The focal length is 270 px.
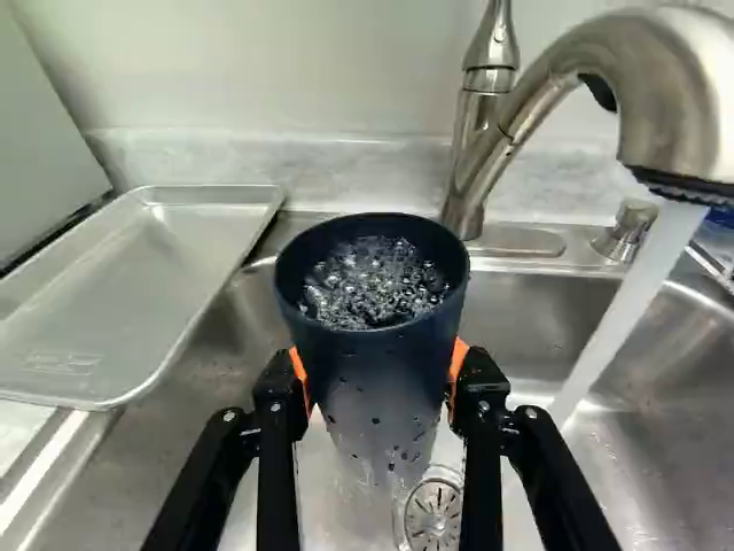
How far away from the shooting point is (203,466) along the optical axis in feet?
0.322

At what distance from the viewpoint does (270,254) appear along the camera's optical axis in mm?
330

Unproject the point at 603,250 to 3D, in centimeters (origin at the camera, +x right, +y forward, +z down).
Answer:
(27.1, 32.4, -4.4)

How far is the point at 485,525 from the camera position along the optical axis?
0.081m

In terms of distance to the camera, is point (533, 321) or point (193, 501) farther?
point (533, 321)

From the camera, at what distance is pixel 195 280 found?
1.024 ft

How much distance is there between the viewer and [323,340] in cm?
8.1

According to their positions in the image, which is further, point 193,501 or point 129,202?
point 129,202

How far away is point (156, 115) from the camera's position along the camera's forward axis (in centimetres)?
36.3

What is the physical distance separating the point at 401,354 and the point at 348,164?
345mm

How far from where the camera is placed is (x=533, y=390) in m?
0.390

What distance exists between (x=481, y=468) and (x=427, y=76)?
382mm

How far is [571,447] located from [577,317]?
0.548 feet

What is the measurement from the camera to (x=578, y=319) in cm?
33.4

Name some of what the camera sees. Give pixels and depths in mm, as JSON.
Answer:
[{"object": "sink basin", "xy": [654, 459], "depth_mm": 308}, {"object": "dark blue cup", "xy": [385, 373], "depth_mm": 87}, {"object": "faucet", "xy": [678, 92], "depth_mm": 80}, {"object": "metal tray", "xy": [138, 287], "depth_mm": 296}]

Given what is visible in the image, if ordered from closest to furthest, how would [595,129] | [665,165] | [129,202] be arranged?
[665,165]
[595,129]
[129,202]

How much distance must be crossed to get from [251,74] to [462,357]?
0.402m

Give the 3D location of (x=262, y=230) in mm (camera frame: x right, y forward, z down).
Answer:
(-140, 333, -70)
